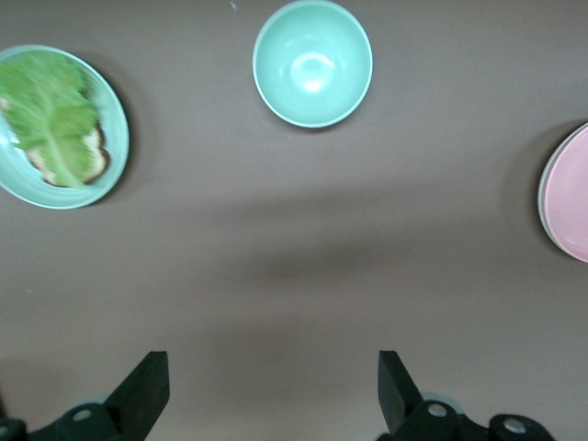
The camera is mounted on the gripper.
From where the picture was taken, the spot at (107, 115) is about 46.0 cm away.
In camera coordinates, the spot at (267, 244) has a depth of 50.1 cm.
Measured from the camera, the pink plate at (570, 197) is 46.8 cm away.
Between the spot at (239, 346) and the pink plate at (570, 197), the distance is 50.6 cm.
The distance between the camera and the spot at (197, 189) comes out to 48.7 cm.
The spot at (33, 396) sits 56.6 cm from the camera.
The spot at (106, 140) lies at roughly 47.1 cm from the camera.
From the lens, the spot at (295, 223) is about 49.4 cm away.
